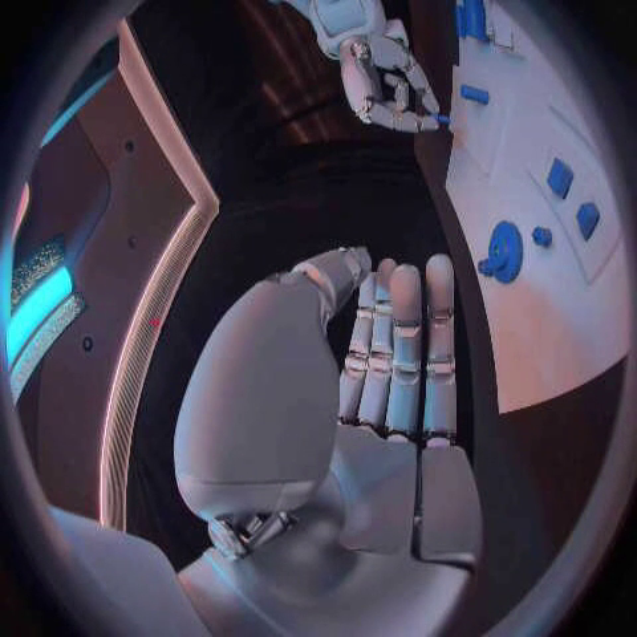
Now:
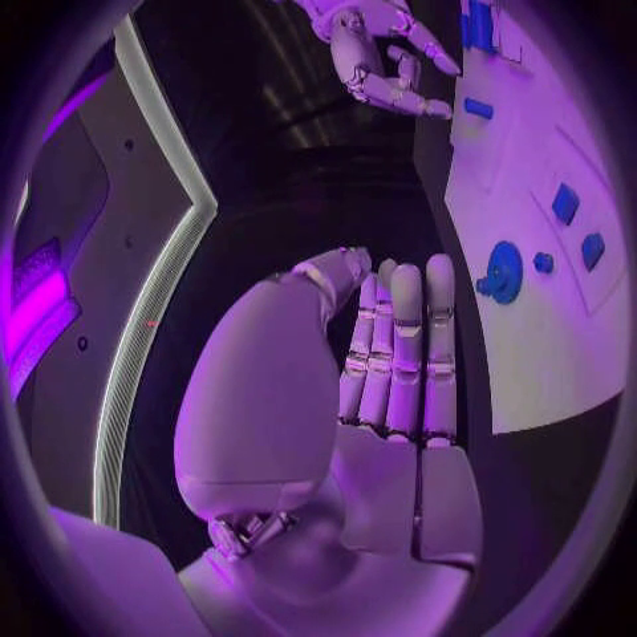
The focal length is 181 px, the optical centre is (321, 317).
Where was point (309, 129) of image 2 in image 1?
[309, 124]
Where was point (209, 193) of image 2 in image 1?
[210, 191]
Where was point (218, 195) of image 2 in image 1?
[219, 194]
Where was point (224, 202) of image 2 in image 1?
[226, 200]
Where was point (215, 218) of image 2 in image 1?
[217, 216]
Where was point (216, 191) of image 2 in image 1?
[218, 190]
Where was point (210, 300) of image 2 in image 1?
[213, 297]
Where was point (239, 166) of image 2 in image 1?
[240, 164]
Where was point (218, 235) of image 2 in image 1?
[220, 233]
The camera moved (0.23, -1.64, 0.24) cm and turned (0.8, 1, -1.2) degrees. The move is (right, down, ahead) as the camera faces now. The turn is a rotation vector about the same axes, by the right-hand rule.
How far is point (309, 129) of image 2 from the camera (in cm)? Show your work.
Match in image 1: (309, 124)
Lens distortion: small
Corrected for the turn = (309, 124) rotated by (-0.8, -1, 1.2) degrees = (310, 129)
Shift in x = 310 - 309 = 1 px, too small to triangulate
Depth by eye: about 91.1 cm
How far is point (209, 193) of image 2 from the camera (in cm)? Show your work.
Match in image 1: (210, 191)
Lens distortion: too large to triangulate
Depth by eye: about 146.2 cm
